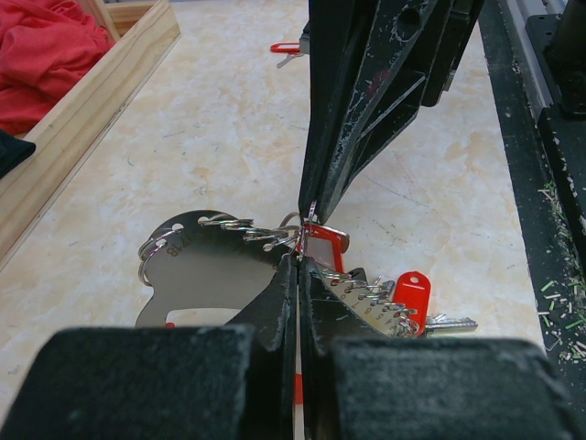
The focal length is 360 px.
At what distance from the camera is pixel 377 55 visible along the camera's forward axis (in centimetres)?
12.2

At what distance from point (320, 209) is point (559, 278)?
0.210 m

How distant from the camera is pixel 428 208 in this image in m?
0.284

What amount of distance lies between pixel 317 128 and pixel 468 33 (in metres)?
0.082

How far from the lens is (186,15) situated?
596 millimetres

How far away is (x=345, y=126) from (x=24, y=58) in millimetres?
423

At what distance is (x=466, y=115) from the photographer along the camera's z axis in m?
0.349

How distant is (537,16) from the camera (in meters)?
0.435

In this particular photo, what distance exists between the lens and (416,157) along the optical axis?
322mm

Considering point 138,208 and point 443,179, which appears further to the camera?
point 138,208

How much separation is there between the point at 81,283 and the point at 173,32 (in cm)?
41.1

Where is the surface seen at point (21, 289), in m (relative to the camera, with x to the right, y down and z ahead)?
(-0.221, 0.055, 0.283)

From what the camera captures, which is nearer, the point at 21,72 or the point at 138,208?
the point at 138,208

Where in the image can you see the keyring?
[198,266]

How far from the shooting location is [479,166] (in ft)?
1.001

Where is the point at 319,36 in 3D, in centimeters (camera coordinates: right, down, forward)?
(0.8, -6.6, 12.7)

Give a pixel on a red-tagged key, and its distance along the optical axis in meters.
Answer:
(324, 248), 0.154 meters

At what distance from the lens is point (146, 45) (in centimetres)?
46.8

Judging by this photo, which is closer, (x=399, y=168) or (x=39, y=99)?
(x=399, y=168)
